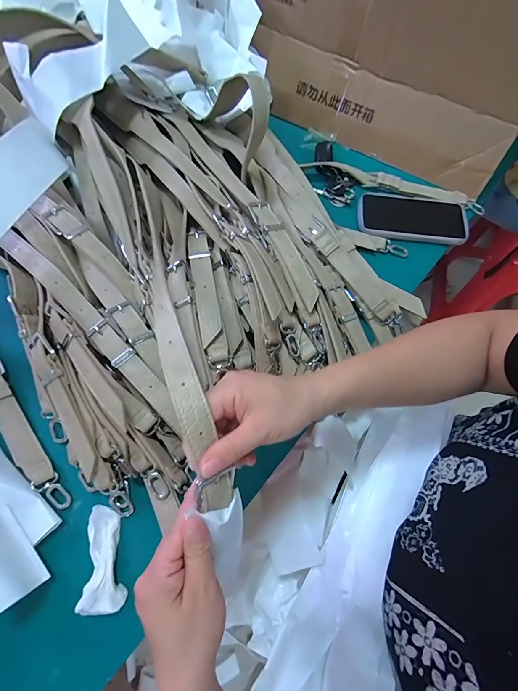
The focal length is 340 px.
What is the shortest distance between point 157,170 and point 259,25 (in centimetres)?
35.3

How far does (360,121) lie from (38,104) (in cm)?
49.0

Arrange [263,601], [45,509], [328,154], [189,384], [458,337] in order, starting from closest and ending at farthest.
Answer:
[189,384] → [458,337] → [45,509] → [263,601] → [328,154]

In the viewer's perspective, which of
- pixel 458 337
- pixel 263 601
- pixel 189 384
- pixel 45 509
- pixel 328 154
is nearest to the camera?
pixel 189 384

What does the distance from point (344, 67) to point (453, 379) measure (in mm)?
564

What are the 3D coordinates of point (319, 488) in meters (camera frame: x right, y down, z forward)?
(0.085, 0.197, 0.443)

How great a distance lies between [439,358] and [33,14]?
2.209 ft

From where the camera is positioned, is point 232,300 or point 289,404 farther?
point 232,300

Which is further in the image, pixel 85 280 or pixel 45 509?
pixel 85 280

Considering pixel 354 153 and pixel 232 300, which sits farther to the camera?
pixel 354 153

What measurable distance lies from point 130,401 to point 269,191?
361mm

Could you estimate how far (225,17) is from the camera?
0.603m

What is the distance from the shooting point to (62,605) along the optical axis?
1.085ft

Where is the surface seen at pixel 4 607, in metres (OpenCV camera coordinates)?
(-0.224, 0.232, 0.298)

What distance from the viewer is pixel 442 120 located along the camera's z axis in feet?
1.826

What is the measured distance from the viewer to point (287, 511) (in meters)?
0.428

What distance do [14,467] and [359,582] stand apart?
15.79 inches

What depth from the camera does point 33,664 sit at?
0.311 m

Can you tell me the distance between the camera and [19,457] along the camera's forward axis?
15.11 inches

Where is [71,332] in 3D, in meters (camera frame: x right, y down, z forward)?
(-0.195, -0.011, 0.369)

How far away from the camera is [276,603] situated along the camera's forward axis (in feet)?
1.352

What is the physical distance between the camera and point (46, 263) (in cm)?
41.1

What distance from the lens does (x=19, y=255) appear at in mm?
428
